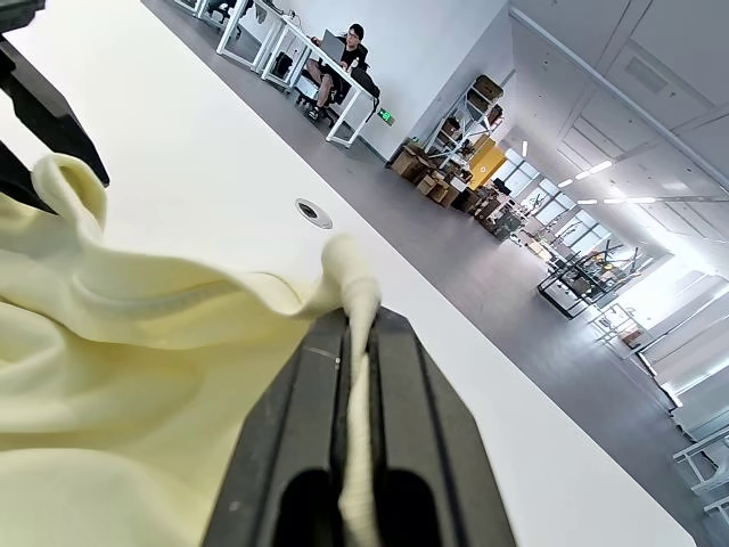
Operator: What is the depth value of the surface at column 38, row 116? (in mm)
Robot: It's roughly 178mm from the lens.
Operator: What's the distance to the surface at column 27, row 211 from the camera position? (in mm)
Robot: Roughly 175mm from the viewpoint.
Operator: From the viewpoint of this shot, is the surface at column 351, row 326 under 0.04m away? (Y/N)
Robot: N
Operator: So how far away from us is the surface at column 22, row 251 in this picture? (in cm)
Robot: 16.5cm.
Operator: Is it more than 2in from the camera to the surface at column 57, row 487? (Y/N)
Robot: Y
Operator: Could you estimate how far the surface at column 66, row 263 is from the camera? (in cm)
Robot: Looks like 16.4cm.
